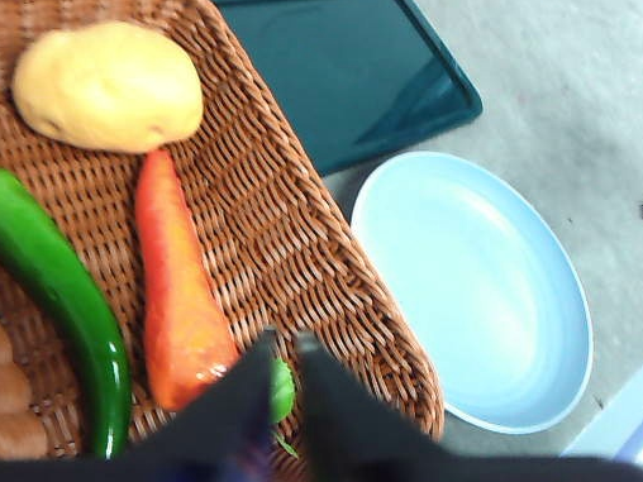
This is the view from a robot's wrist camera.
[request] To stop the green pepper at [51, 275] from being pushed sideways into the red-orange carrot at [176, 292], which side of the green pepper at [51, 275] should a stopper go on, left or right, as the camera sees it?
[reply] right
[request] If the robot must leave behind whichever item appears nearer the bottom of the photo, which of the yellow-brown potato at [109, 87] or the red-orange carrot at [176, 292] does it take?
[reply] the yellow-brown potato
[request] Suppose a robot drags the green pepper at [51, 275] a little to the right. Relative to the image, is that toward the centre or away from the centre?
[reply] toward the centre
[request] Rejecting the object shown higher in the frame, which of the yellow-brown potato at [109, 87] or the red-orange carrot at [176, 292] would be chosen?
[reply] the red-orange carrot
